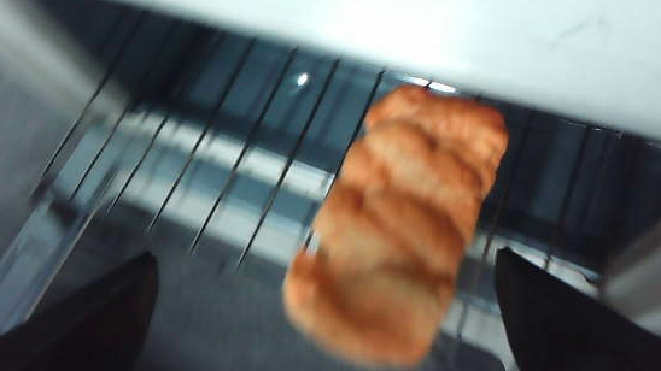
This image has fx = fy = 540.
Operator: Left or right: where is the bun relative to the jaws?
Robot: right
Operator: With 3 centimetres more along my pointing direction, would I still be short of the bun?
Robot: yes
